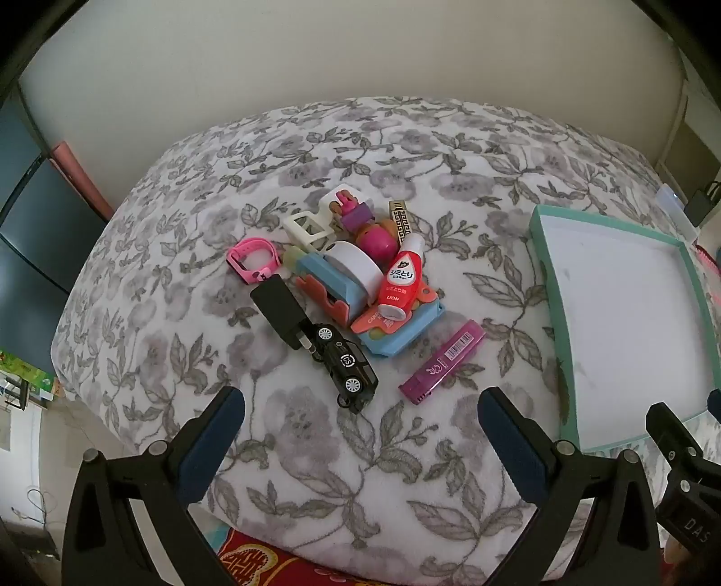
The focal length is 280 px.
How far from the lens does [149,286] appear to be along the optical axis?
309 millimetres

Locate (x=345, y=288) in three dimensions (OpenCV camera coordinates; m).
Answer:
(-0.010, -0.016, 0.206)

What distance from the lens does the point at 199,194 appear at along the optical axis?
385 millimetres

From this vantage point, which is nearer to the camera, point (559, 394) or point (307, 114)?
point (559, 394)

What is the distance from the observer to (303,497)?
6.88 inches

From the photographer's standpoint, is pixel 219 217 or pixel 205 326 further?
pixel 219 217

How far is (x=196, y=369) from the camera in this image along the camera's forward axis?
0.240m

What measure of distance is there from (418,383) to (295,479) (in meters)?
0.122

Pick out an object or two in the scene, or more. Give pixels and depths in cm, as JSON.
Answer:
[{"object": "blue-orange toy", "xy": [397, 329], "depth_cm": 20.5}, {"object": "floral blanket", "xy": [316, 473], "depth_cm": 18.3}, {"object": "pink ball", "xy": [376, 239], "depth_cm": 22.5}]

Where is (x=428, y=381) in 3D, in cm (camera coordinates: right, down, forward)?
(5.1, 5.2, 19.3)

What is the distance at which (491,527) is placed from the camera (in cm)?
14.1

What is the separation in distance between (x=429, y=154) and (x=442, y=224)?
130 millimetres

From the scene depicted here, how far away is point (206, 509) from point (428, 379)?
23.0 cm

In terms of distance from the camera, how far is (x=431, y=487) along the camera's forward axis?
16.7cm

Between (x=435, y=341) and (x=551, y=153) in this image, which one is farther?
(x=551, y=153)

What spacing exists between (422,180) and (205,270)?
282mm

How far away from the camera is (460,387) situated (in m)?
0.197

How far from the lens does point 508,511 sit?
0.473 feet
